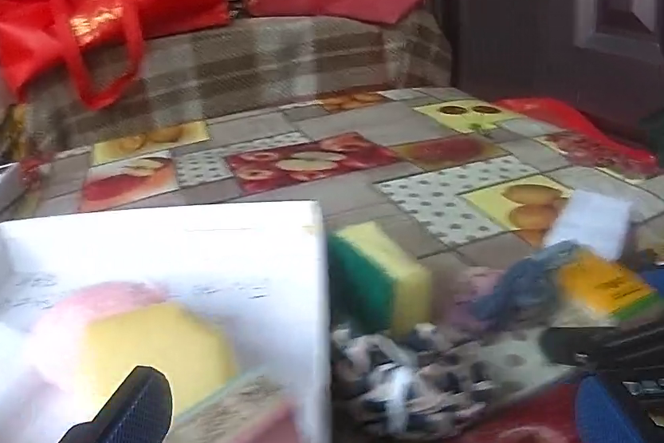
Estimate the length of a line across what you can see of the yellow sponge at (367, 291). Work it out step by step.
Actual span: about 4.5 cm
Edge pixels: (348, 313), (403, 251)
Span in pixels = sqrt((403 - 348)^2 + (313 - 251)^2) = 83 px
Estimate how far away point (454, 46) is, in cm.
85.8
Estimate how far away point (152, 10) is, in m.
0.621
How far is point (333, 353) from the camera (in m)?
0.196
